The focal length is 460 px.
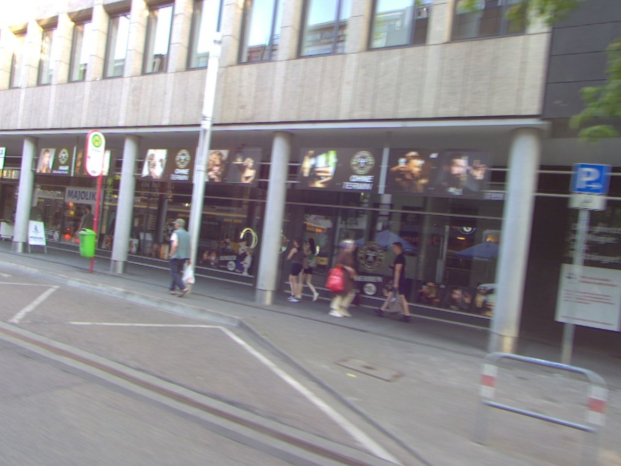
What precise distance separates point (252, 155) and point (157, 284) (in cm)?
412

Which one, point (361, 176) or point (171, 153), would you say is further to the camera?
point (171, 153)

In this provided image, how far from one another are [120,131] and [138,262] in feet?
18.6

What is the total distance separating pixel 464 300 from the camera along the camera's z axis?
37.4 feet

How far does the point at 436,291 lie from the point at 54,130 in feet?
40.6

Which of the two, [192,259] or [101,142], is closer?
[192,259]

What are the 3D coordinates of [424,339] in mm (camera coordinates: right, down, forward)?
(2170, 1951, 8732)

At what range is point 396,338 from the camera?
28.1 feet

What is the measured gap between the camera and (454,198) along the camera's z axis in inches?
340

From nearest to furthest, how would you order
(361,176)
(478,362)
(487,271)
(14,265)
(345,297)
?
(478,362), (361,176), (345,297), (14,265), (487,271)

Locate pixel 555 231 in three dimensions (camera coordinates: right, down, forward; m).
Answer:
(5.49, -0.02, 10.41)

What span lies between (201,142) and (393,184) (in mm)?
4630

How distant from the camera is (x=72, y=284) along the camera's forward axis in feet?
33.5

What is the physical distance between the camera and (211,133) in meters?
11.1

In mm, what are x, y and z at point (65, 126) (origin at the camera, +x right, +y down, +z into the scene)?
(-7480, -3129, 14002)

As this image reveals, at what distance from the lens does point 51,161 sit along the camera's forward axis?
48.9ft

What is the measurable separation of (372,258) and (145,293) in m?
6.04

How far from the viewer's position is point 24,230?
15.4m

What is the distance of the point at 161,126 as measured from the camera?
474 inches

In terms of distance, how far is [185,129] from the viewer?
38.4ft

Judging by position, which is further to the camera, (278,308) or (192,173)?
(192,173)

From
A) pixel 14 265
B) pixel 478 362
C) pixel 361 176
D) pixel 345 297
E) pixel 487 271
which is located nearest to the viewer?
pixel 478 362

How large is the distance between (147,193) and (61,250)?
5.44 m
